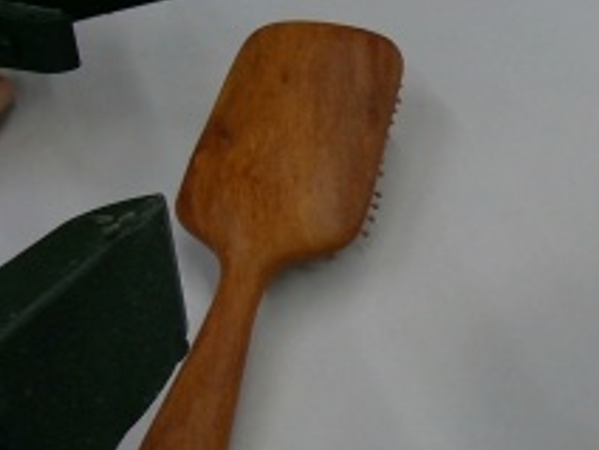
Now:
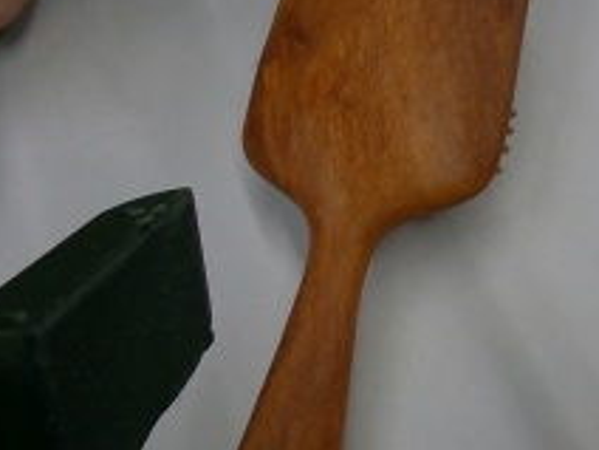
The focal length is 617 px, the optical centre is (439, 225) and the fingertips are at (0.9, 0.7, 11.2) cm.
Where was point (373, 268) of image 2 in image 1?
[266, 297]
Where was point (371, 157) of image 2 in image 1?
[269, 216]
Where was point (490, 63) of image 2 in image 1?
[359, 156]
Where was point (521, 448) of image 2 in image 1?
[372, 434]
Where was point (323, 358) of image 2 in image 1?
[222, 355]
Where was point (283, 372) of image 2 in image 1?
[192, 365]
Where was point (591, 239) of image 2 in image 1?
[434, 284]
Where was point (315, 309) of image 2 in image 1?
[219, 322]
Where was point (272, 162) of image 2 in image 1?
[196, 220]
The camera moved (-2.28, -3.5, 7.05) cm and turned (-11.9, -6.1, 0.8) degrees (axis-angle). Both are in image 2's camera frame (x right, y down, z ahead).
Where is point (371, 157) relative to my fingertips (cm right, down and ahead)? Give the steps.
Match in image 1: (269, 216)
Lens distortion: small
Corrected for the turn = (269, 216) rotated by (11.9, 6.1, -0.8) degrees = (334, 89)
Shift in y = 89 - 157 = -68 px
Pixels from centre = 89 - 225 = -136 px
Depth = (focal length · move down - pixels from centre · move ahead) / shift = (617 · (-3.5) - (-136) · 7.05) / (-68) = (-2159.5 - (-958.8)) / (-68) = -1200.7 / (-68) = 17.7 cm
Right of the camera = (x - centre x) · depth / focal length = (371 - 439) · 17.7 / 617 = -2.0 cm
Down from the camera = (y - centre y) · depth / focal length = (157 - 225) · 17.7 / 617 = -2.0 cm
From the fingertips = (right, down, depth) - fingertips = (-2.0, -2.0, 17.7) - (0.9, 0.7, 11.2) = (-2.9, -2.7, 6.5) cm
Between the fingers? no
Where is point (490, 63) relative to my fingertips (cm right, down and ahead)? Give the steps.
Match in image 1: (359, 156)
Lens distortion: small
Corrected for the turn = (359, 156) rotated by (11.9, 6.1, -0.8) degrees = (421, 23)
Shift in x = 421 - 490 = -69 px
Pixels from centre = 421 - 439 = -18 px
Depth = (focal length · move right - pixels from centre · move ahead) / shift = (617 · (-2.28) - (-18) · 7.05) / (-69) = (-1406.76 - (-126.9)) / (-69) = -1279.86 / (-69) = 18.5 cm
Right of the camera = (x - centre x) · depth / focal length = (490 - 439) · 18.5 / 617 = 1.5 cm
Down from the camera = (y - centre y) · depth / focal length = (63 - 225) · 18.5 / 617 = -4.9 cm
From the fingertips = (right, down, depth) - fingertips = (1.5, -4.9, 18.5) - (0.9, 0.7, 11.2) = (0.6, -5.6, 7.3) cm
Between the fingers? no
